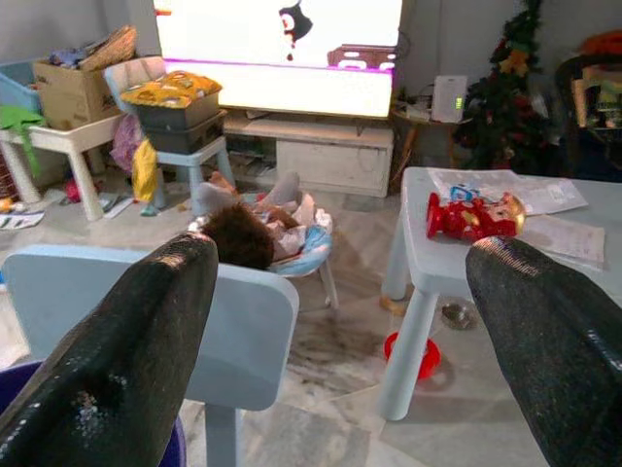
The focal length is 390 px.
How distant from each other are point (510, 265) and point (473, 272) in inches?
0.70

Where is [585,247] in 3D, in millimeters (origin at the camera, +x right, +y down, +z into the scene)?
(551, 40, 802)

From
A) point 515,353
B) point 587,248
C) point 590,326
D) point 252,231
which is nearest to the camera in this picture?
point 590,326

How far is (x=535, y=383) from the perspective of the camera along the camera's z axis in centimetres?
7.6

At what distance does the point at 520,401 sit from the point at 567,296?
29 mm

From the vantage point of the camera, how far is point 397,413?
94.9cm

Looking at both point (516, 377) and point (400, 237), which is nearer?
point (516, 377)

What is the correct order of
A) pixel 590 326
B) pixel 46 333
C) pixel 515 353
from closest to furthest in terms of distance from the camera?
pixel 590 326 → pixel 515 353 → pixel 46 333

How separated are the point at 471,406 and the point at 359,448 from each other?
313mm

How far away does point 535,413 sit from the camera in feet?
0.252

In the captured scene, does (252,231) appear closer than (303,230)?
Yes

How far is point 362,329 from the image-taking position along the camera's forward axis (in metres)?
1.219

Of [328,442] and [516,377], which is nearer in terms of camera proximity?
[516,377]

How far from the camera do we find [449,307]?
1.294 metres

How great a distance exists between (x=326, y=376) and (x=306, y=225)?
0.442 meters

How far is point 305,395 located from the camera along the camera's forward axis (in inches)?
40.33

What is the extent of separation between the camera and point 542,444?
7.6cm

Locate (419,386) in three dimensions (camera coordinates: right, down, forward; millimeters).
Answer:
(283, 418, 1047)

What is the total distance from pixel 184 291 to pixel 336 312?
1.229m

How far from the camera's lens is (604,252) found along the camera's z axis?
2.601 ft

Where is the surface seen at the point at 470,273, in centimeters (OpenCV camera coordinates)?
(4.2, 1.2, 10.4)

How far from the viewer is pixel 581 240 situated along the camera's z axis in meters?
0.823

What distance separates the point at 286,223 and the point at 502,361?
1135 mm
